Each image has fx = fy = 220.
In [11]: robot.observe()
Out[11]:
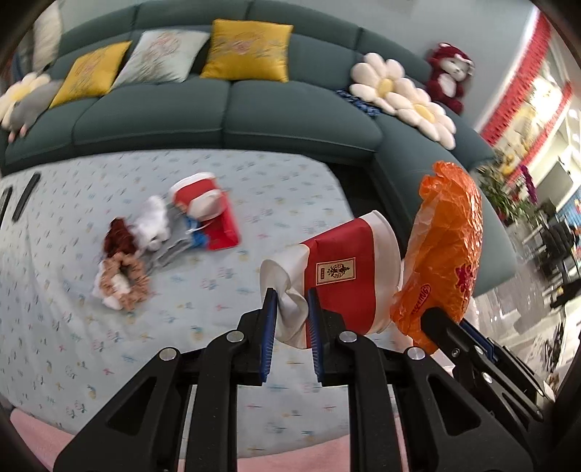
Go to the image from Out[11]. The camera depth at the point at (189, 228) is 30 cm.
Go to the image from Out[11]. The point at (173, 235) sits 30 cm from the camera.
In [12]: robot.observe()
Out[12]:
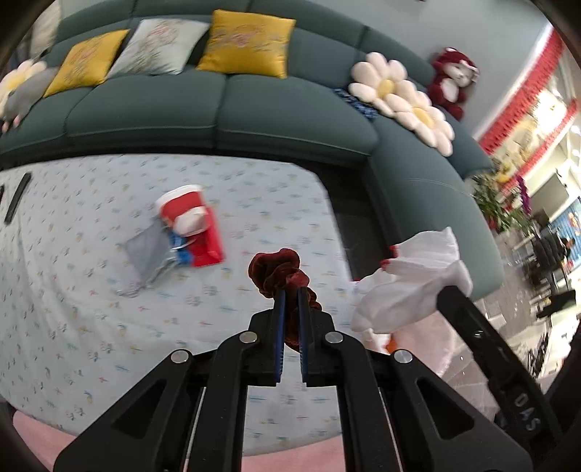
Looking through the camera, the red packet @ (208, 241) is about 31 cm away.
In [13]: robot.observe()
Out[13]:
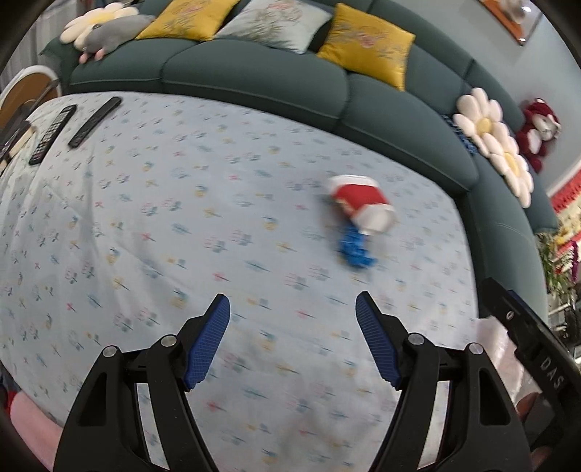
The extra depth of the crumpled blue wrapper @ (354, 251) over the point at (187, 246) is 4 cm.
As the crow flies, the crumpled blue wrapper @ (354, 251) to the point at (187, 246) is 19 cm.
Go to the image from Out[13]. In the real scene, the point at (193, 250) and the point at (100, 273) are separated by 12 cm, point to point.
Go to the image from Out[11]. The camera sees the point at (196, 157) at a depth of 43 cm.
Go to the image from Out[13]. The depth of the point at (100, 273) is 18 cm.
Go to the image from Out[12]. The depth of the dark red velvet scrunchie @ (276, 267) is 14 cm.
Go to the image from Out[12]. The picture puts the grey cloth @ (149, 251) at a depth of 30 cm.
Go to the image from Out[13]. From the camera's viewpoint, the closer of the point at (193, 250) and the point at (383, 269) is the point at (193, 250).
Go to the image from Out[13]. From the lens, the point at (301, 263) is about 26 cm away.
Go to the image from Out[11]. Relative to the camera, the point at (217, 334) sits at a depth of 25 cm.
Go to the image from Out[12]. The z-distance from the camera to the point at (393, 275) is 14 cm.
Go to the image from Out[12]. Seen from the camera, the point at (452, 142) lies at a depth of 112 cm.
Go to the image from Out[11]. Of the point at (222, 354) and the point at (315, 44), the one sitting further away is the point at (315, 44).
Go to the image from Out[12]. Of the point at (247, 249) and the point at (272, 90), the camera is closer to the point at (247, 249).
